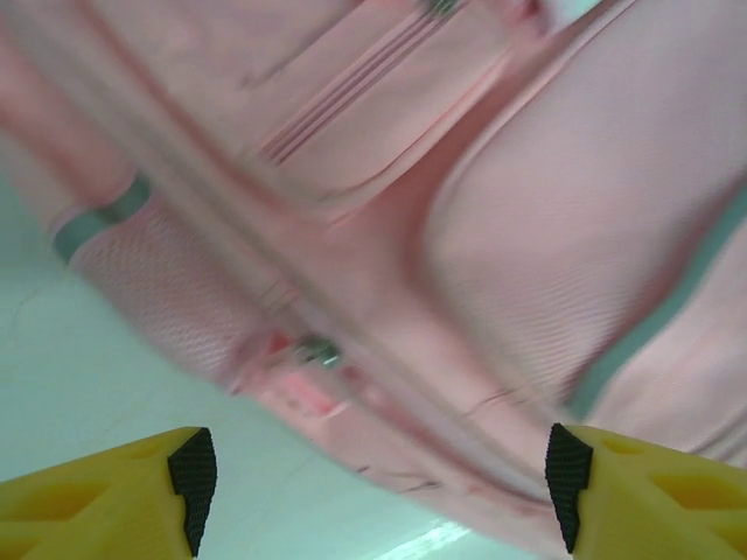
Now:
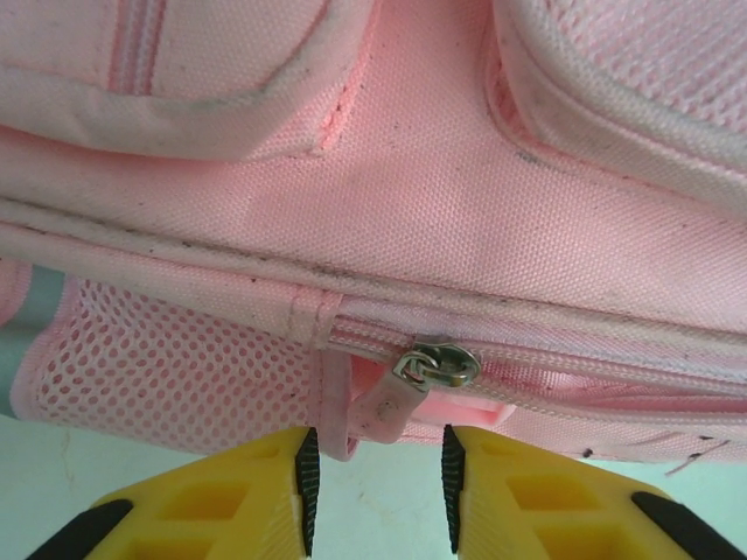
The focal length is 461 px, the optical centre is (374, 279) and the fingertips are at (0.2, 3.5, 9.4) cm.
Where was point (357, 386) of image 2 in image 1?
[268, 348]
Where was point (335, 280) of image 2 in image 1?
[300, 284]
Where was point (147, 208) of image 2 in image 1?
[237, 203]
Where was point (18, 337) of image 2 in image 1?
[101, 218]
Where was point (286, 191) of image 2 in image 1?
[302, 234]
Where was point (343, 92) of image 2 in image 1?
[347, 213]
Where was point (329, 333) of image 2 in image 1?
[280, 308]
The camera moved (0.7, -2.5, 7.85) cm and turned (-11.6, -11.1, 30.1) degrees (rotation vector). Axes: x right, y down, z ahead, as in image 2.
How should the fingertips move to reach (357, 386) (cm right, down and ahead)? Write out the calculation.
Match in image 1: (268, 348)
Lens distortion: small
Without the rotation = (268, 348) rotated by (11.6, 11.1, -30.1) degrees = (380, 277)
Disparity in y = 277 - 386 = -109 px
Pixels from centre = 277 - 279 = -2 px
Depth = (focal length * move down - pixels from centre * move ahead) / disparity = (461 * (-2.5) - (-2) * 7.85) / (-109) = (-1152.5 - (-15.7)) / (-109) = -1136.8 / (-109) = 10.4 cm
Right of the camera = (x - centre x) * depth / focal length = (357 - 374) * 10.4 / 461 = -0.4 cm
Down from the camera = (y - centre y) * depth / focal length = (386 - 279) * 10.4 / 461 = 2.4 cm
From the fingertips = (right, down, depth) - fingertips = (-0.4, 2.4, 10.4) - (0.2, 3.5, 9.4) = (-0.6, -1.1, 1.0) cm
Between the fingers? maybe
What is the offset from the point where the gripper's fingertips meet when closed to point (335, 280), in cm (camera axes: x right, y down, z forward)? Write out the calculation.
Match in image 1: (300, 284)
Lens distortion: small
Without the rotation = (300, 284) rotated by (11.6, 11.1, -30.1) degrees = (374, 208)
Disparity in y = 208 - 280 = -72 px
Pixels from centre = 208 - 279 = -71 px
Depth = (focal length * move down - pixels from centre * move ahead) / disparity = (461 * (-2.5) - (-71) * 7.85) / (-72) = (-1152.5 - (-557.35)) / (-72) = -595.15 / (-72) = 8.3 cm
Right of the camera = (x - centre x) * depth / focal length = (335 - 374) * 8.3 / 461 = -0.7 cm
Down from the camera = (y - centre y) * depth / focal length = (280 - 279) * 8.3 / 461 = 0.0 cm
From the fingertips = (right, down, depth) - fingertips = (-0.7, 0.0, 8.3) - (0.2, 3.5, 9.4) = (-0.9, -3.5, -1.1) cm
Between the fingers? no
